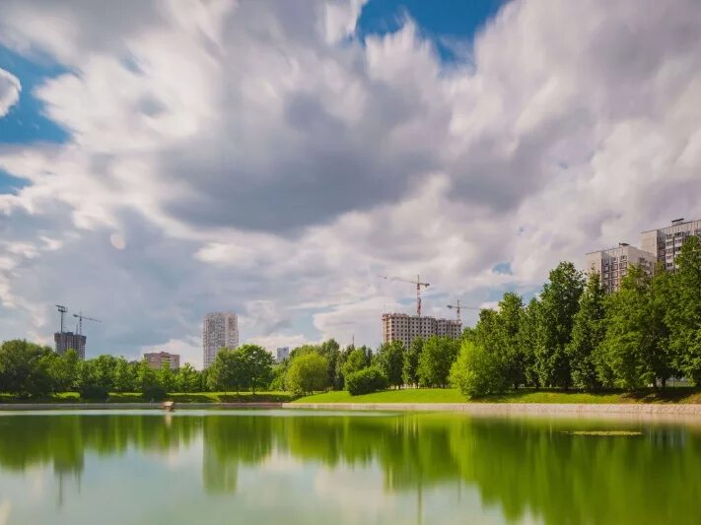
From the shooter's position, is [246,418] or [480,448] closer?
[480,448]

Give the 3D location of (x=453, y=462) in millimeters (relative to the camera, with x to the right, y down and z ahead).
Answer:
(3955, 7733, 23268)

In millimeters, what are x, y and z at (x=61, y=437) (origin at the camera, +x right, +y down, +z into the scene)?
(-17535, 10645, 36078)

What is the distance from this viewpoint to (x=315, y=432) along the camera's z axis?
129 feet

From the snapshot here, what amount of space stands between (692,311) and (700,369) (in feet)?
16.2

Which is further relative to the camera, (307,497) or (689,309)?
(689,309)

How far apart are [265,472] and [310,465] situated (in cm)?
234

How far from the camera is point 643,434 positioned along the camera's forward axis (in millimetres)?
32495

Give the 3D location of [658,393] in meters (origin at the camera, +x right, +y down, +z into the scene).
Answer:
(29.25, 12.47, 57.67)

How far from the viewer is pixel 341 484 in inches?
750

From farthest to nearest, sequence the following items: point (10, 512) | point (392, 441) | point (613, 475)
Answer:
point (392, 441) > point (613, 475) > point (10, 512)

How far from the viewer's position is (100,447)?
30.6 m

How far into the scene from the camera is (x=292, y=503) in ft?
52.6

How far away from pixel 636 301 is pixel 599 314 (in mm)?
8271

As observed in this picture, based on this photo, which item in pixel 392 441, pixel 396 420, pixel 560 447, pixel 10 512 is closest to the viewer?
pixel 10 512

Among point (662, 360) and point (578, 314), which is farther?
point (578, 314)

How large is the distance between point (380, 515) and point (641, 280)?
59.5m

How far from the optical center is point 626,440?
2944 cm

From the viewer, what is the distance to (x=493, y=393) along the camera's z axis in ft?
246

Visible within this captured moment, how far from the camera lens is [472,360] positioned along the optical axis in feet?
243

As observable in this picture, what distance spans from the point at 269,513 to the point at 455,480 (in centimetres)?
703

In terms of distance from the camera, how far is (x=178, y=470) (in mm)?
22552

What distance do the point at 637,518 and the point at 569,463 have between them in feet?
29.2
